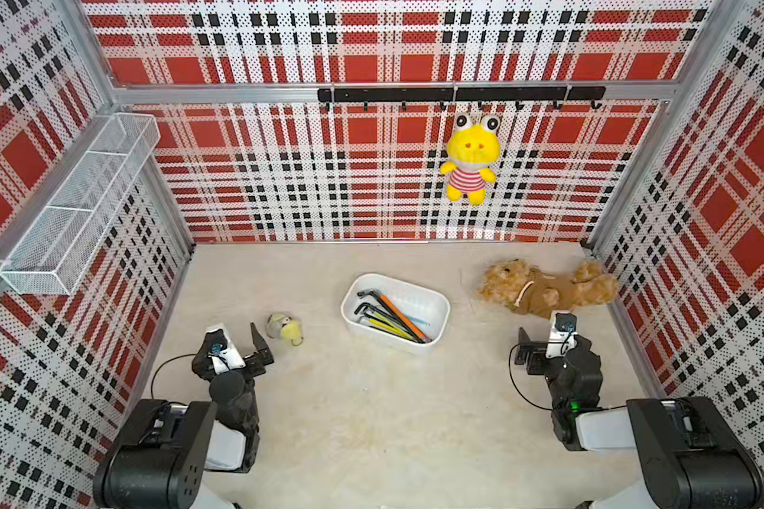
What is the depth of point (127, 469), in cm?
45.9
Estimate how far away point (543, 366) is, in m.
0.84
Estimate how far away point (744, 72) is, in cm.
78.0
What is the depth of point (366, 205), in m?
1.21
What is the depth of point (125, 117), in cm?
92.1
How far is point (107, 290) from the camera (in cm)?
91.7
